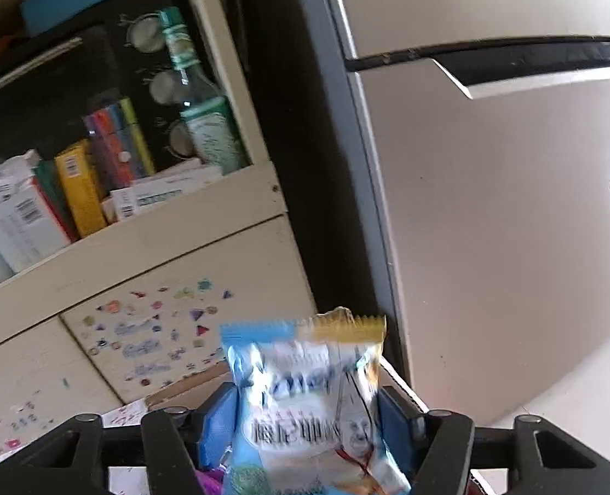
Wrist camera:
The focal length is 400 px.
Q1. Work out how far the surface at (604, 309) is from the surface at (427, 82). Reply in plain English.
A1. The distance from the surface at (604, 309) to the surface at (427, 82) is 534 mm.

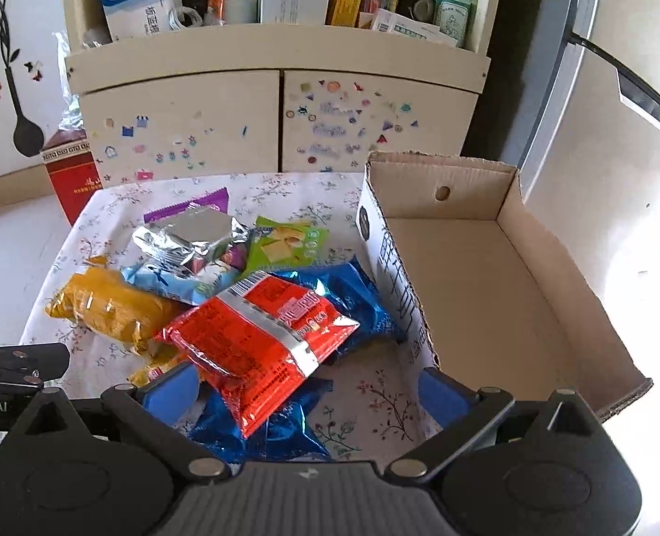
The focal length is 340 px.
Q2. Work out how far the surface at (162, 254) is from the surface at (464, 346). Reply in plain English.
A2. The distance from the surface at (162, 254) to the surface at (464, 346) is 261 mm.

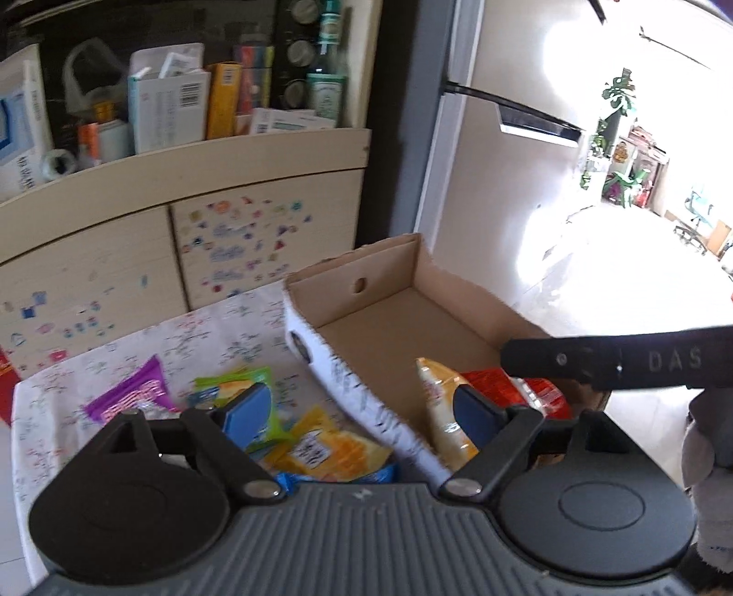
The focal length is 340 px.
Q3. Work out how far the surface at (240, 367) is from the surface at (540, 223). Reply in plain English.
A3. The distance from the surface at (240, 367) to the surface at (540, 223) is 720 mm.

